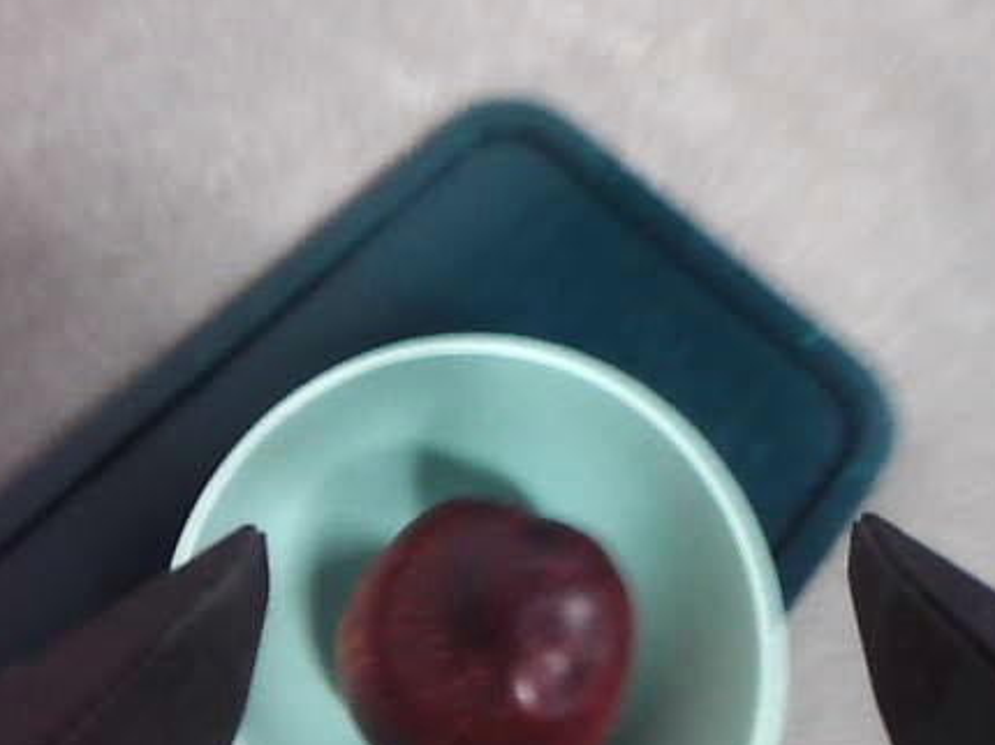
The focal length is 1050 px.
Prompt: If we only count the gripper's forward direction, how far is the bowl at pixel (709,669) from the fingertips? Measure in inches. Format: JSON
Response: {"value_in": 3}

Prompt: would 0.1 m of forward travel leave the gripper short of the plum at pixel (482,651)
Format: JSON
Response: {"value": false}

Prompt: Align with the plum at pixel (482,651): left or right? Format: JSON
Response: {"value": "left"}

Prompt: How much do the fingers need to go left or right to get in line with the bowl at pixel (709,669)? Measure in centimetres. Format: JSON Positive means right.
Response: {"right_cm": 3}

